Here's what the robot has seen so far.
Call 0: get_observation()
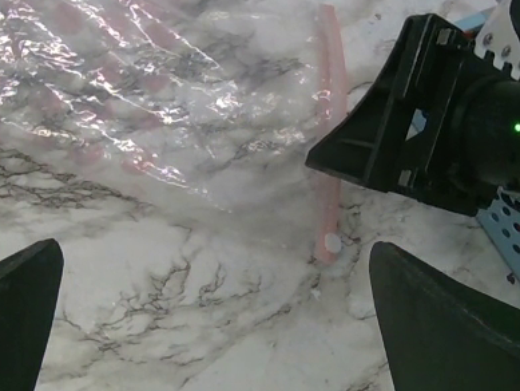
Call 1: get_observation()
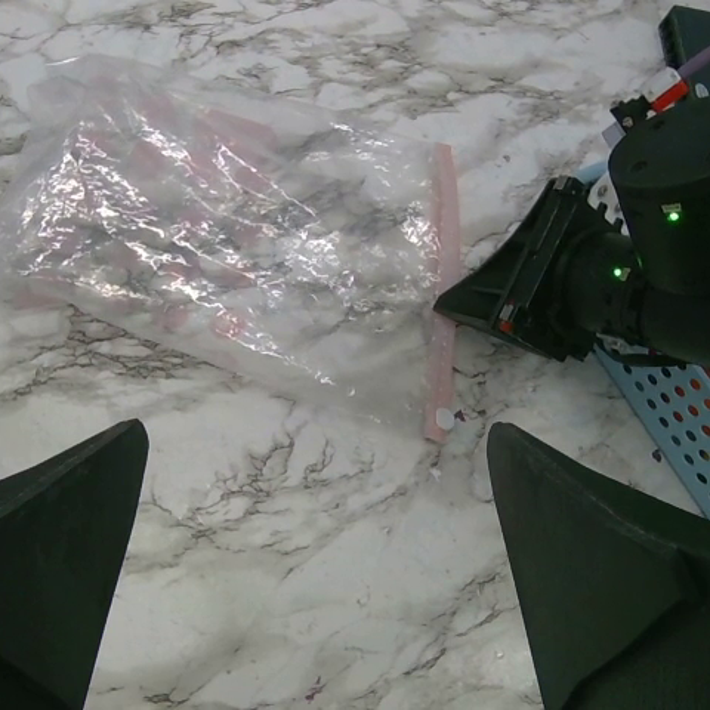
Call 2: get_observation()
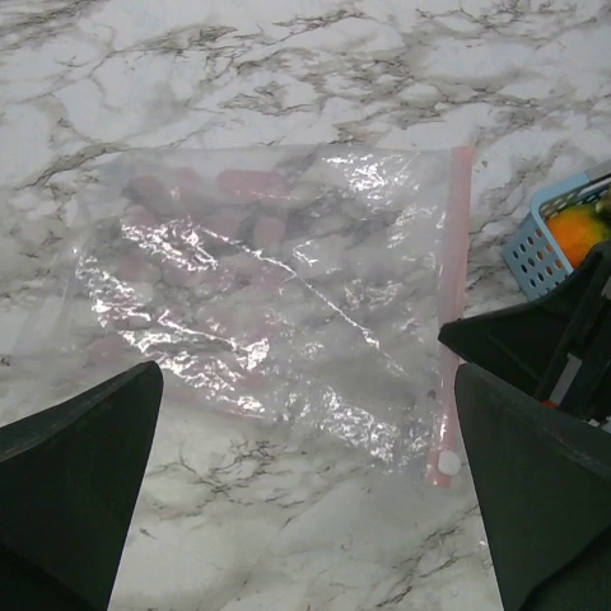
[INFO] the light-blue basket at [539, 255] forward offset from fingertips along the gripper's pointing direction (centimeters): 22.5
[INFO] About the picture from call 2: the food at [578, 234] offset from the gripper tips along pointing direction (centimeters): 23.6
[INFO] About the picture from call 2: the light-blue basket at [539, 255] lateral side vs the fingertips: right
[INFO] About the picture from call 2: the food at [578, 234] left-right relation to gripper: right
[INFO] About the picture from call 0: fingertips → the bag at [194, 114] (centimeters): 30.9
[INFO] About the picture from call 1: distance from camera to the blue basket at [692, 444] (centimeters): 39.3
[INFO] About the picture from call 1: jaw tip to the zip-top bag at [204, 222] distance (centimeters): 33.1
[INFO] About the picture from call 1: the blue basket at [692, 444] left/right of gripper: right
